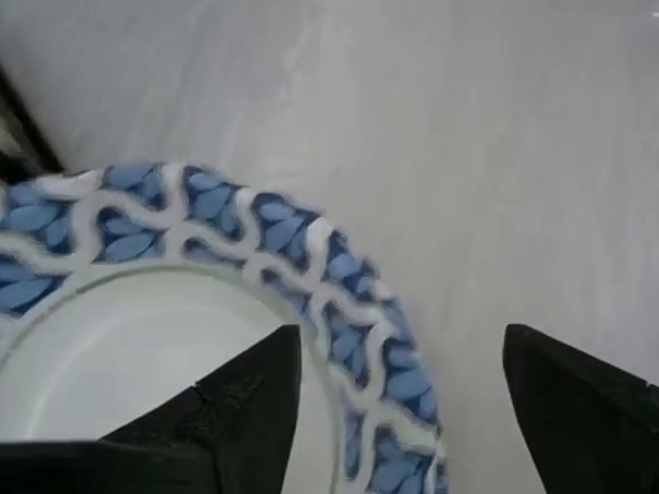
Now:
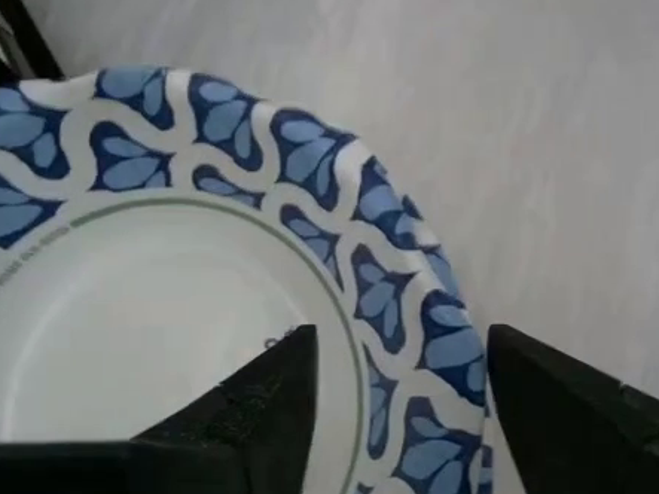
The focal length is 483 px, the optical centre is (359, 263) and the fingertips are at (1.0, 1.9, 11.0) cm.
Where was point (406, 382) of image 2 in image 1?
[373, 412]
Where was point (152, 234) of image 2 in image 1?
[147, 298]
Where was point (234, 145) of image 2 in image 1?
[219, 222]
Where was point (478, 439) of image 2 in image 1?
[432, 454]
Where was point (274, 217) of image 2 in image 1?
[254, 280]
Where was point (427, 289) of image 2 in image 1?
[384, 337]
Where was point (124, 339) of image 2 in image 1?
[124, 392]
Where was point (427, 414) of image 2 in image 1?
[391, 436]
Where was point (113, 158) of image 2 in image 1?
[114, 236]
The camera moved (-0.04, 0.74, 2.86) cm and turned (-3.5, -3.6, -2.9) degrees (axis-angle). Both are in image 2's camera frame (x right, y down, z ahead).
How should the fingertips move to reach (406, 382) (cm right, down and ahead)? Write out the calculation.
Match in image 1: (373, 412)
Lens distortion: small, but the shift is too small to rely on once the turn is undone
Estimated depth: about 12.3 cm
Right of the camera = (x - centre x) * depth / focal length = (406 - 359) * 12.3 / 483 = 1.2 cm
Down from the camera = (y - centre y) * depth / focal length = (382 - 263) * 12.3 / 483 = 3.0 cm
From the fingertips = (right, down, depth) - fingertips = (1.2, 3.0, 12.3) - (1.0, 1.9, 11.0) = (0.2, 1.1, 1.3) cm
Between the fingers? maybe
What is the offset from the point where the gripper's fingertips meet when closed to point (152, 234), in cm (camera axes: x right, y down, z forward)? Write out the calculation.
Match in image 1: (147, 298)
Lens distortion: small
Without the rotation = (147, 298) rotated by (3.5, 3.6, 2.9) degrees = (182, 258)
Shift in x = 182 - 152 = 30 px
Pixels from centre = 182 - 359 = -177 px
Depth = (focal length * move right - pixels from centre * move ahead) / shift = (483 * (-0.04) - (-177) * 2.86) / 30 = (-19.32 - (-506.22)) / 30 = 486.9 / 30 = 16.2 cm
Right of the camera = (x - centre x) * depth / focal length = (152 - 359) * 16.2 / 483 = -6.9 cm
Down from the camera = (y - centre y) * depth / focal length = (234 - 263) * 16.2 / 483 = -1.0 cm
From the fingertips = (right, down, depth) - fingertips = (-6.9, -1.0, 16.2) - (1.0, 1.9, 11.0) = (-7.9, -2.9, 5.2) cm
Between the fingers? no
